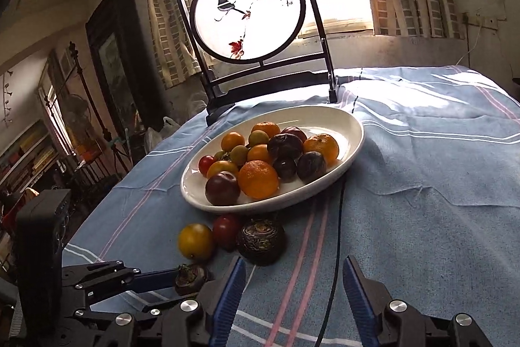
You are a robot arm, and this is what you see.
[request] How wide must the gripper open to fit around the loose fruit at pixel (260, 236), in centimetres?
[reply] Approximately 4.2 centimetres.
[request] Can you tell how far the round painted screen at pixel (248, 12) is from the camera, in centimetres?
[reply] Approximately 43.1 centimetres.
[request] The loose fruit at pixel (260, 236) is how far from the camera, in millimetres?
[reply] Approximately 192 millimetres.
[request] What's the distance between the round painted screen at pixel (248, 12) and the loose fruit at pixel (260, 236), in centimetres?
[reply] Approximately 56.1 centimetres.
